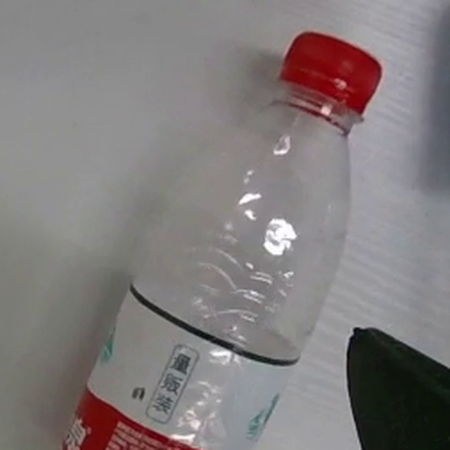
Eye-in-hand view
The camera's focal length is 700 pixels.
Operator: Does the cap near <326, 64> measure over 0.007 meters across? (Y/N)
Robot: Y
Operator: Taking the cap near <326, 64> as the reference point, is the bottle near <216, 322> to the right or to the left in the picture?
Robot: Left
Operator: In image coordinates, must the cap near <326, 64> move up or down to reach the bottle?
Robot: Down
